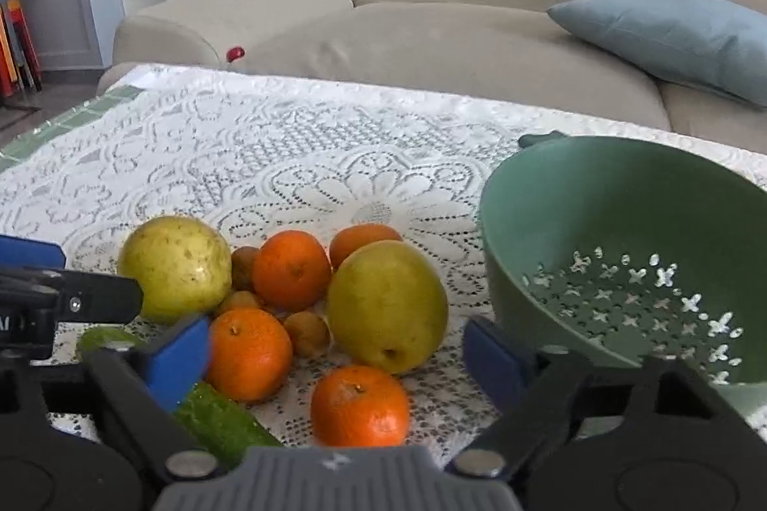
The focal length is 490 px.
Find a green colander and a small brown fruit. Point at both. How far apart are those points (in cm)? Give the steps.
Green colander: pixel (625, 250), depth ≈ 28.5 cm
Small brown fruit: pixel (309, 333), depth ≈ 24.3 cm
Difference across the image ≈ 20.9 cm
Depth difference = 28.5 − 24.3 = 4.2 cm
Total distance = √(difference across the image² + depth difference²) = √(20.9² + 4.2²) = 21.3 cm
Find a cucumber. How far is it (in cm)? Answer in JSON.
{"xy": [214, 419], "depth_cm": 18.2}
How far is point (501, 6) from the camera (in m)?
1.12
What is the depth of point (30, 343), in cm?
10.3
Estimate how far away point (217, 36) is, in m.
0.89
